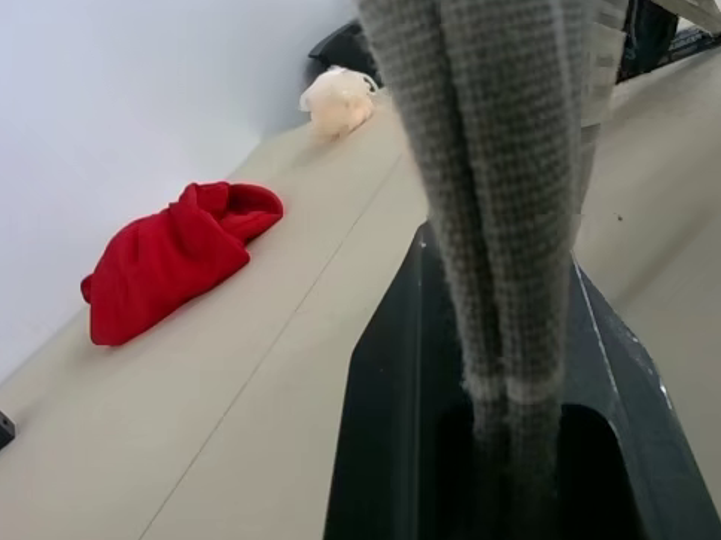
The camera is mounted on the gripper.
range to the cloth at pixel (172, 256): 0.468 m
